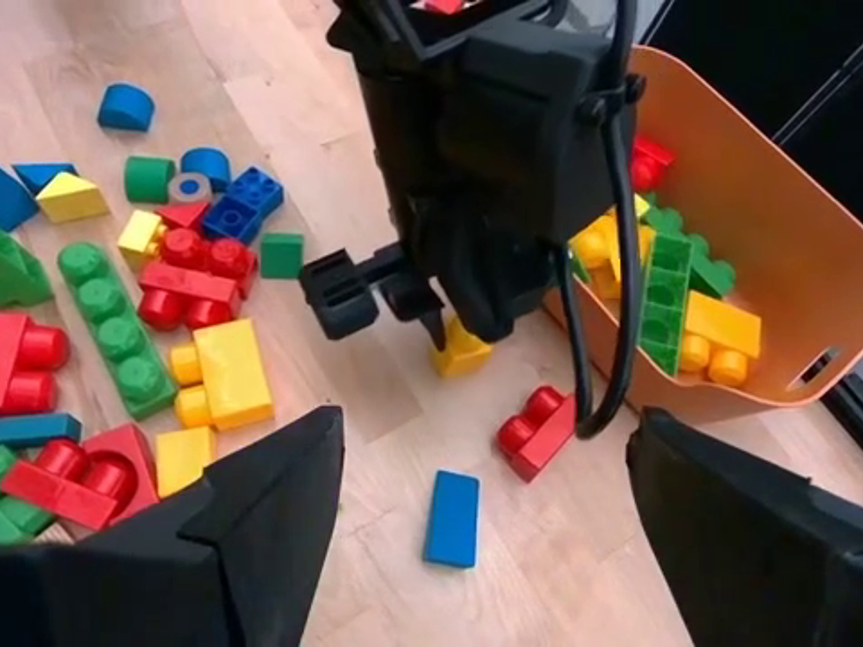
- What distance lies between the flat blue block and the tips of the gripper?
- 0.281 m.
